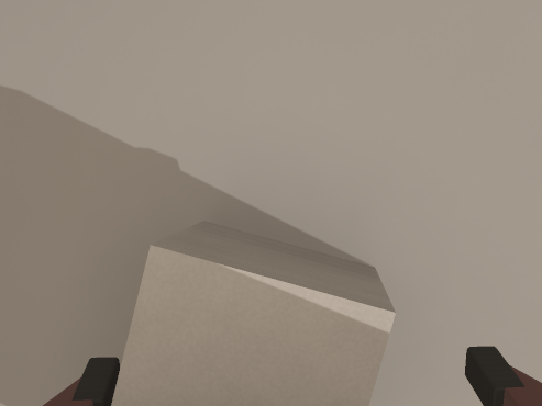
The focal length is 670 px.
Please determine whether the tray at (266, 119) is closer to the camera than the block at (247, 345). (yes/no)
No
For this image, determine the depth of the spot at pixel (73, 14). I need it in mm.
193
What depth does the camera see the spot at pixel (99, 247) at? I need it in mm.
196
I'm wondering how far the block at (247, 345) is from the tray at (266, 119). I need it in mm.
77
